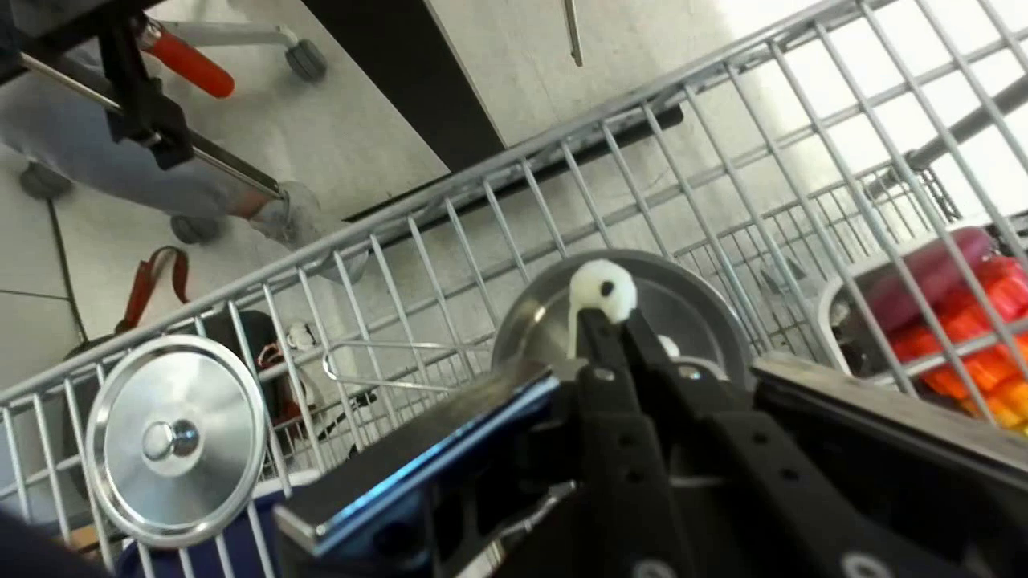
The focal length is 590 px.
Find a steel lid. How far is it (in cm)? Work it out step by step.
Position in the image: (177, 432)
Opposite edges: (149, 544), (201, 337)
Size in pixels = √((201 - 149)² + (544 - 337)²) = 213 px
Real size ≈ 10.1 cm
Distance = focal length × real size / size in pixels = 590 × 10.1 / 213 = 28.0 cm
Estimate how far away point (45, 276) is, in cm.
116.5
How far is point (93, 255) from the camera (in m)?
1.207
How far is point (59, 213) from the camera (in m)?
1.239
